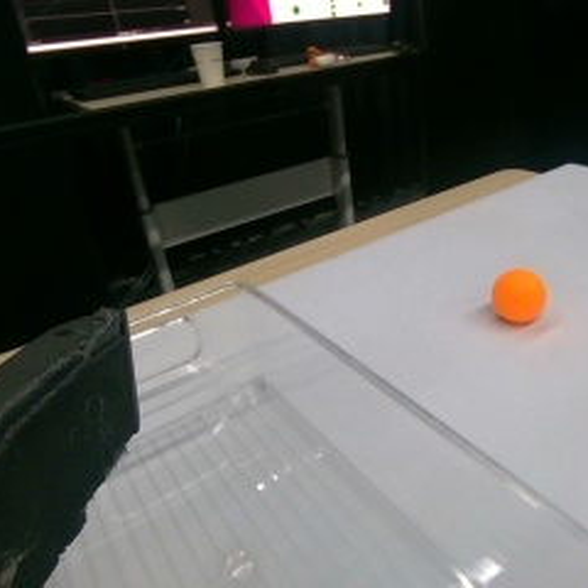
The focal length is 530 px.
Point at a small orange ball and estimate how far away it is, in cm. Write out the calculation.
Pixel: (518, 287)
Edges: (493, 295), (547, 295)
Apparent size = 547 - 493 = 54 px
Real size ≈ 3.9 cm
Depth = focal length · real size / apparent size = 530 · 3.9 / 54 = 38.3 cm
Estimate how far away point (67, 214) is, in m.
1.344
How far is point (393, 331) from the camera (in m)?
0.416
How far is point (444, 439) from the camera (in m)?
0.208
